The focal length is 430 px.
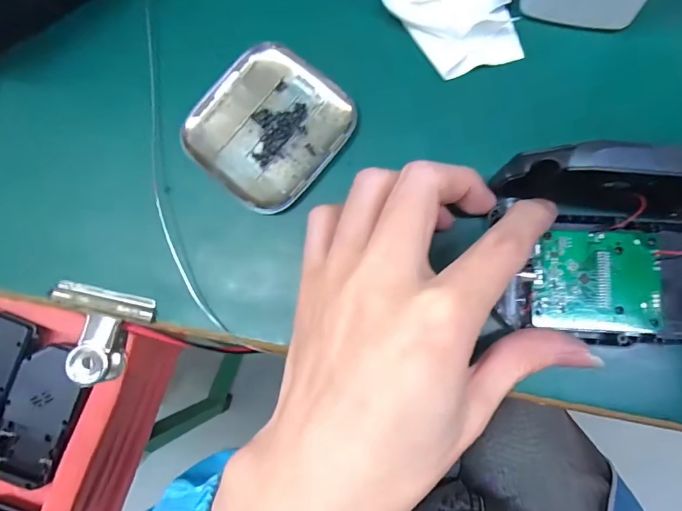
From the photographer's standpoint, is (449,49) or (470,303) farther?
(449,49)

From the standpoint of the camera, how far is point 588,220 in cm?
18.6

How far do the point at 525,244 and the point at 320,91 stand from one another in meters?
0.124

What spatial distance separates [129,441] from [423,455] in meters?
0.449

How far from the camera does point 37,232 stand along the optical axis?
0.245 m

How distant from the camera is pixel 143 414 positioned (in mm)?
495

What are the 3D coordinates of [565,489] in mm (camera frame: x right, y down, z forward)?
(186, 193, 344)

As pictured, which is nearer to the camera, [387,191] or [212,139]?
[387,191]

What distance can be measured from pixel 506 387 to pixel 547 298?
0.045 meters

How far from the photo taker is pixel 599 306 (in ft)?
0.596

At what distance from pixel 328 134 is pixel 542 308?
130mm

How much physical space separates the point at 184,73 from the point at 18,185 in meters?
0.107

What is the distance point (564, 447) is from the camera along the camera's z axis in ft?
1.192

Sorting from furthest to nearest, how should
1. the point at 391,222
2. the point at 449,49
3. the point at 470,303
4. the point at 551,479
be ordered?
1. the point at 551,479
2. the point at 449,49
3. the point at 391,222
4. the point at 470,303

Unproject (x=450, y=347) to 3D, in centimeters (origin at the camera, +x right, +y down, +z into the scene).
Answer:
(3.4, 2.8, 13.2)

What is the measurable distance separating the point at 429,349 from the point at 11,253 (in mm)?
225

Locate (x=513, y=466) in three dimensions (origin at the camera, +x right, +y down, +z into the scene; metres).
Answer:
(0.147, 0.178, 0.355)

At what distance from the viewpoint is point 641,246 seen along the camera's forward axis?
0.599 feet

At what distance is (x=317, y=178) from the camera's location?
8.35 inches

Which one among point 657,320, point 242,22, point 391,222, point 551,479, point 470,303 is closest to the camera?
point 470,303

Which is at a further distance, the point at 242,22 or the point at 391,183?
the point at 242,22

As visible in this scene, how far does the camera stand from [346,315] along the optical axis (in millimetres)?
149

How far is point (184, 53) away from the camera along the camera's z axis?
235 millimetres
